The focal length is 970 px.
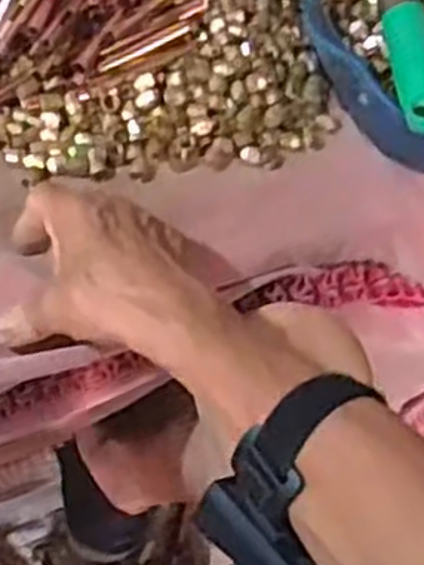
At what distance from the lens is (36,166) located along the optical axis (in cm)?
62.7

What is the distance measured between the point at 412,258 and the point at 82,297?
0.905 feet

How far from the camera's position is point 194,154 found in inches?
25.24

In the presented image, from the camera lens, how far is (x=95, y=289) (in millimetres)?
491

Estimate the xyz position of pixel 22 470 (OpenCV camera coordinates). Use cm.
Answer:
(-19.5, 19.4, 98.9)

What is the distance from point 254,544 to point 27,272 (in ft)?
0.754

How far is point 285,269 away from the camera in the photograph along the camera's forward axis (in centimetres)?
62.5

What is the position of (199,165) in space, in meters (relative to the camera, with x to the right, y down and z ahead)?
(-0.009, -0.077, 0.641)

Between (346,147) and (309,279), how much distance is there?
0.309ft

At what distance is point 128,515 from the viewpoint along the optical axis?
882 millimetres

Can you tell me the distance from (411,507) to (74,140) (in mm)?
359

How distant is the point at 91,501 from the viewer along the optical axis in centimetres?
91.3

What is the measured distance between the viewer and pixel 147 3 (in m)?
0.672

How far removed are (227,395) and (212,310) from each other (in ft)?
0.159

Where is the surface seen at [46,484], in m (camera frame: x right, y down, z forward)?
(-0.169, 0.206, 0.984)

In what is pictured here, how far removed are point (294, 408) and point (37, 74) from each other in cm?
33.5

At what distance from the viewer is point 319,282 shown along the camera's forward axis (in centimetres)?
63.1

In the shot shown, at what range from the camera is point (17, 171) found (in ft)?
2.045
